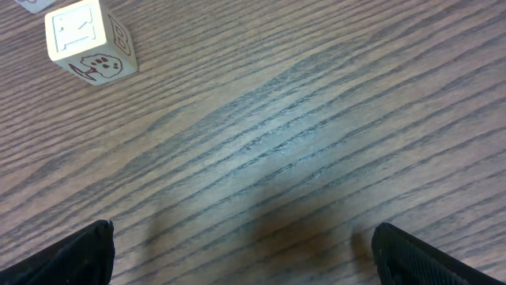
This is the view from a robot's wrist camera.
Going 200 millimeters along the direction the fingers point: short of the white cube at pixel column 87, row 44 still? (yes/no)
No
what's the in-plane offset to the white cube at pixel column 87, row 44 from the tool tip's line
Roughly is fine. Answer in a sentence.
You'd go 81 millimeters left and 62 millimeters up.
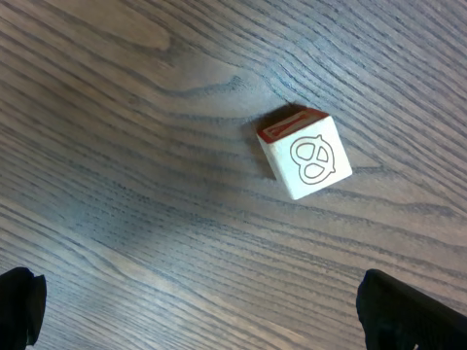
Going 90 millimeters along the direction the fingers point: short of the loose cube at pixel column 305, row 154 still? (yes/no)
No
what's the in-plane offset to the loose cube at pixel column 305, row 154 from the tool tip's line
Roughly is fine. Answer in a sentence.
You'd go 52 millimeters right and 19 millimeters up.
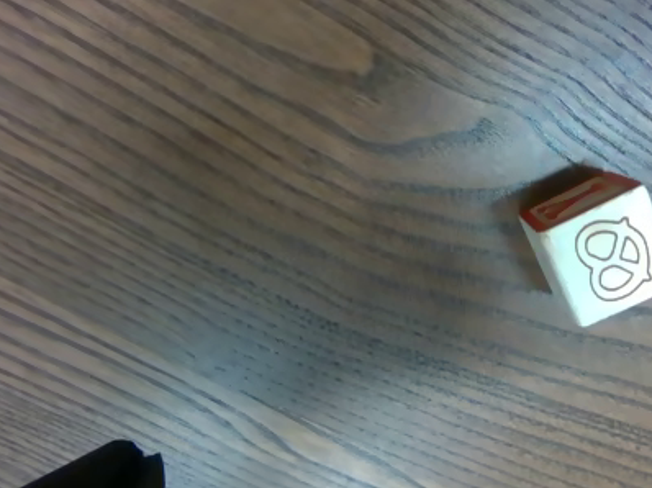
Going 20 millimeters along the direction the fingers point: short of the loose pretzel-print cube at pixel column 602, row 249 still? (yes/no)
Yes
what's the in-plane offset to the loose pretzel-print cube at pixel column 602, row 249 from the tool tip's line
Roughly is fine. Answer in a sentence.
You'd go 52 millimeters right and 19 millimeters up.
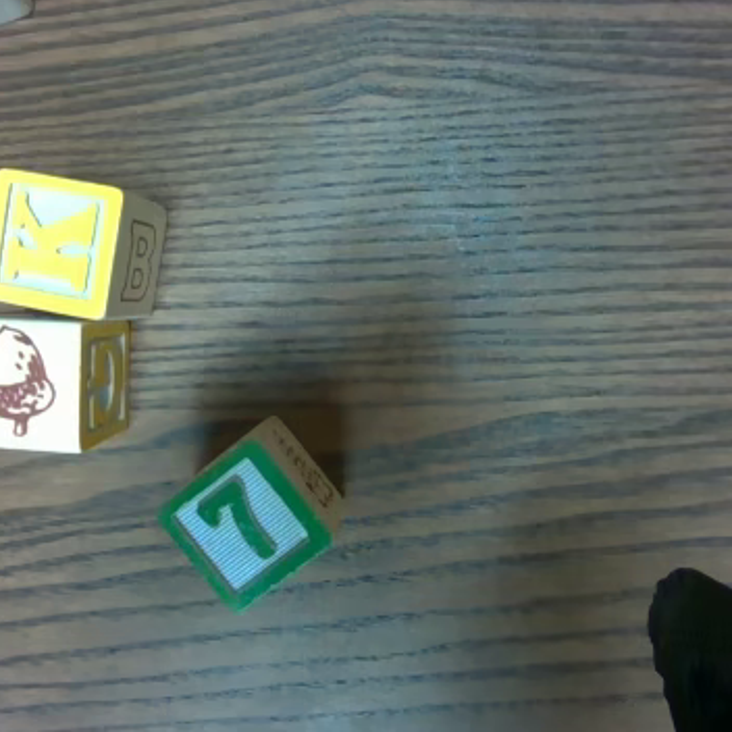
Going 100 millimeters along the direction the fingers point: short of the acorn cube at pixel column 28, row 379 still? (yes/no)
No
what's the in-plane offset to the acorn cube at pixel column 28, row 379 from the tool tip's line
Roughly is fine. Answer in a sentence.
You'd go 68 millimeters left and 4 millimeters up.
